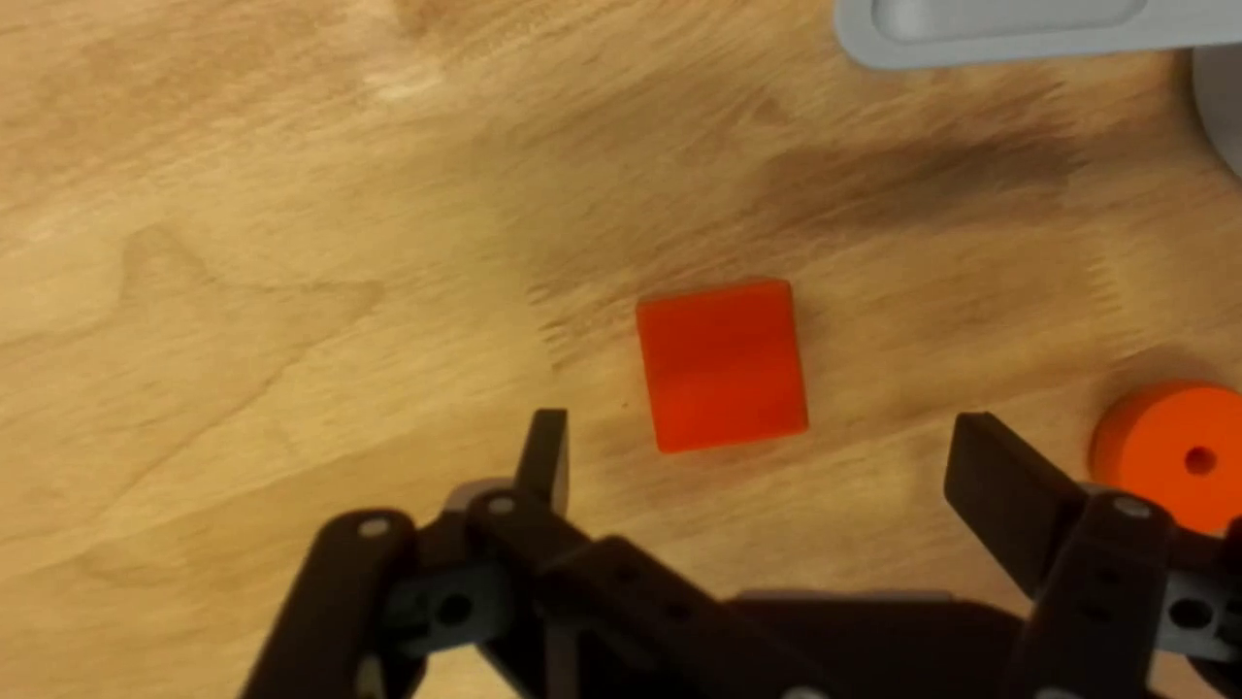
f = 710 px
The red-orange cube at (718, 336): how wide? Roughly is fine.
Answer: approximately 3 cm
